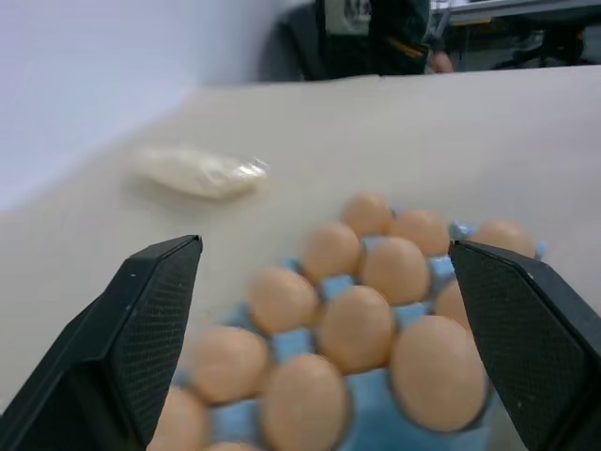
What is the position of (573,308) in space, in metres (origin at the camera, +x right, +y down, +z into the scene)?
(0.047, 0.014, 0.063)

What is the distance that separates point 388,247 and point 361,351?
7.0 cm

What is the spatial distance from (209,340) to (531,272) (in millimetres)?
158

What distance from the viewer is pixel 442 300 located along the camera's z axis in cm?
19.9

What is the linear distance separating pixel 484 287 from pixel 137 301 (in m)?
0.07

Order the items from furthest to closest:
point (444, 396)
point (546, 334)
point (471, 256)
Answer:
point (444, 396) > point (471, 256) > point (546, 334)

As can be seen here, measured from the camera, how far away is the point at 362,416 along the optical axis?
6.29 inches

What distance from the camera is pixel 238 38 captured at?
0.87 m

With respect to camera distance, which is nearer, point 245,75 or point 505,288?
point 505,288

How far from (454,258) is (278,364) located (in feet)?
0.38

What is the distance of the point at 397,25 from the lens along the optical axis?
0.92m

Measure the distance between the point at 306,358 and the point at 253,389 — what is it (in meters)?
0.03

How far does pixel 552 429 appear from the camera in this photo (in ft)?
0.21

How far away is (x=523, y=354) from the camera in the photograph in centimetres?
7.0

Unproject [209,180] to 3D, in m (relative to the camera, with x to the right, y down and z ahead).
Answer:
(-0.095, -0.049, 0.399)

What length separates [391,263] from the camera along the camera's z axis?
0.22 m

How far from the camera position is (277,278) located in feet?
0.72

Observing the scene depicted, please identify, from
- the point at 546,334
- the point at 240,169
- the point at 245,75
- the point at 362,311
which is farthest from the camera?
the point at 245,75

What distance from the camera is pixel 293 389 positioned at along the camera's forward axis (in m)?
0.16

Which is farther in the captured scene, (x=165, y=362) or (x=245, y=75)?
(x=245, y=75)

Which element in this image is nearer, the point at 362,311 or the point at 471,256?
the point at 471,256

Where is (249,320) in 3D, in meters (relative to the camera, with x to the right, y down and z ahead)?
(-0.030, 0.057, 0.224)
